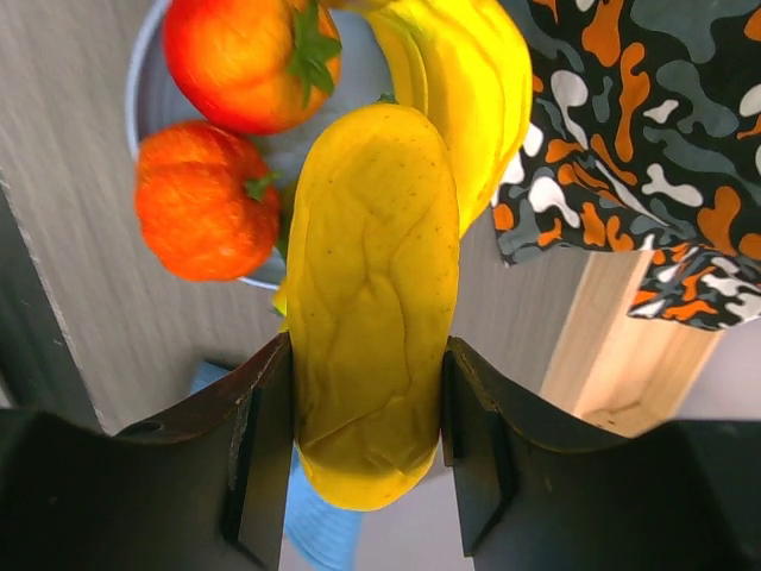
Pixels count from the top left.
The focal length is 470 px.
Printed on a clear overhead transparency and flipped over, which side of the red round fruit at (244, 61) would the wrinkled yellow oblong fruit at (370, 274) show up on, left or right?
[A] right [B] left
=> B
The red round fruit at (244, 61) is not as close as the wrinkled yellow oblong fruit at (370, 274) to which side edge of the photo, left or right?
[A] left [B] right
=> B
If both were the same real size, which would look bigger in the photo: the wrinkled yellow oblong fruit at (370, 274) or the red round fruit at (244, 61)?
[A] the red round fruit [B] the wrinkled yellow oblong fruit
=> B
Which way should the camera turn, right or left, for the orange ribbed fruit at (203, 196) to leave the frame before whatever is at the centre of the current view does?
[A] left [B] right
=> B
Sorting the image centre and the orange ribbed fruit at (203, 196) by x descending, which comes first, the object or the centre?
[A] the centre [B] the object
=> A
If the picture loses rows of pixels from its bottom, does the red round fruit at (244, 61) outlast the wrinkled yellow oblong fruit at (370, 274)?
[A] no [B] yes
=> B
